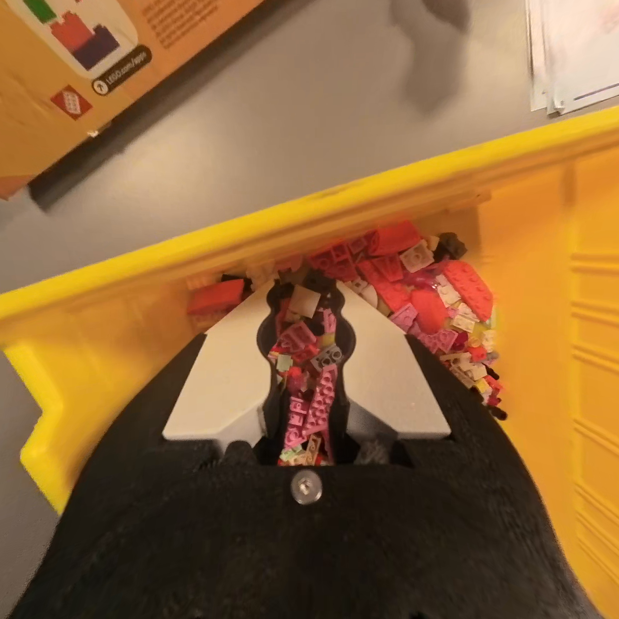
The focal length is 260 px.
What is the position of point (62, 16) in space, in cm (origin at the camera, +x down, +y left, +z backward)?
(-10.1, 8.6, -9.0)

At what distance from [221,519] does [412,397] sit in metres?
0.053

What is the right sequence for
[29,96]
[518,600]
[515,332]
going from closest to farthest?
[518,600], [29,96], [515,332]

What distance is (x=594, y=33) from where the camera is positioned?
0.144m

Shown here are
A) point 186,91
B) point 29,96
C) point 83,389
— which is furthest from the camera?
point 186,91

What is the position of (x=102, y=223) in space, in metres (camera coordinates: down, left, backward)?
(-0.047, 0.114, -0.143)

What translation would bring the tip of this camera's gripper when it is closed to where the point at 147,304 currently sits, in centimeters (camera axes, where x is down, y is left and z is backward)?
(1.3, 6.9, 4.2)

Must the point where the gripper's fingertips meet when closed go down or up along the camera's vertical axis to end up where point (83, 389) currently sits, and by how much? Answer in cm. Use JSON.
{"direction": "down", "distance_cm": 3.9}

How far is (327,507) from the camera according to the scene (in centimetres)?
4.7

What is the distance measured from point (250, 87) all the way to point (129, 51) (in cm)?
5.3

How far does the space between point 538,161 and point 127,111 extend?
17.8 cm

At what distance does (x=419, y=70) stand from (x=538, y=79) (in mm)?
71

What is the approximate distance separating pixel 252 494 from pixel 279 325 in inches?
4.39

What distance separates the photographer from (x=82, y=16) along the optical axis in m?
0.093

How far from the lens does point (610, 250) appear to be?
0.107 meters

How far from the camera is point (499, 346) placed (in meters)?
0.178

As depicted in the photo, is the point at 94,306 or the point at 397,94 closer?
the point at 94,306

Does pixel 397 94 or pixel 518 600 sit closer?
pixel 518 600

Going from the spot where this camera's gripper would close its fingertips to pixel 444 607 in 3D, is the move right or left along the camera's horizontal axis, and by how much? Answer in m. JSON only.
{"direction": "right", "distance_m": 0.019}

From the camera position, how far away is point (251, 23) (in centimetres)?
12.9

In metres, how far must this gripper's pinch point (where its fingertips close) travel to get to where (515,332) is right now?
0.134

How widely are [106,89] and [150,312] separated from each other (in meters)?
0.100

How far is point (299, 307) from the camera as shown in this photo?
0.510ft

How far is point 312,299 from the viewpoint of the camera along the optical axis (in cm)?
15.5

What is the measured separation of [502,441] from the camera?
6.2cm

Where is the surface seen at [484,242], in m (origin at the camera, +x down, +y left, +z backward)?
(-0.043, -0.111, -0.165)

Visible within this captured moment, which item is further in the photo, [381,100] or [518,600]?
[381,100]
